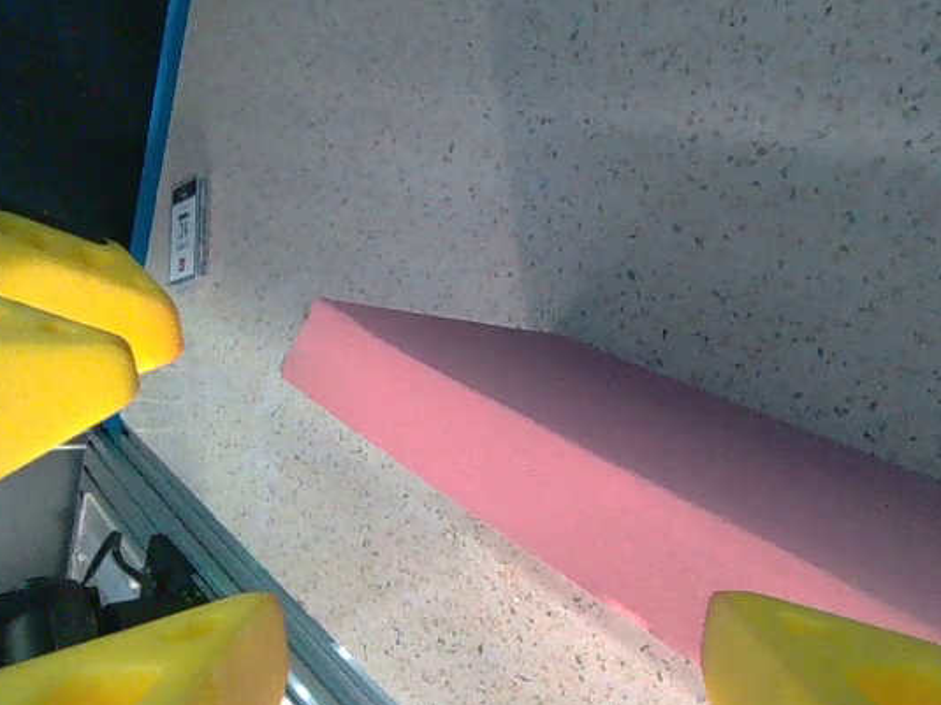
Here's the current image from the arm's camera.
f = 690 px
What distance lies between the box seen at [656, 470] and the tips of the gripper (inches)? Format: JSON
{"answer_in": 2.3}
